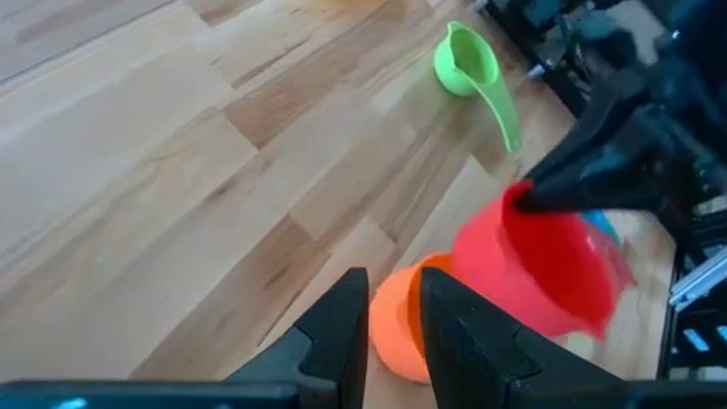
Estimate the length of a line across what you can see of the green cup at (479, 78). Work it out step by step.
Real span: about 10.8 cm
Edge pixels: (441, 41), (518, 116)
Span in pixels = sqrt((518 - 441)^2 + (116 - 41)^2) = 107 px
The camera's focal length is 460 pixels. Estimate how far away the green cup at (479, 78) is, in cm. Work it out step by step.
Depth = focal length * real span / span in pixels = 460 * 10.8 / 107 = 46.4 cm
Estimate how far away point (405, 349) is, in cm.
27.8
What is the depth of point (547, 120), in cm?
54.2
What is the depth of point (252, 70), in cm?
34.1
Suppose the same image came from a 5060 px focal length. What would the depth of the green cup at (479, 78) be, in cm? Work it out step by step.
Depth = focal length * real span / span in pixels = 5060 * 10.8 / 107 = 510.7 cm
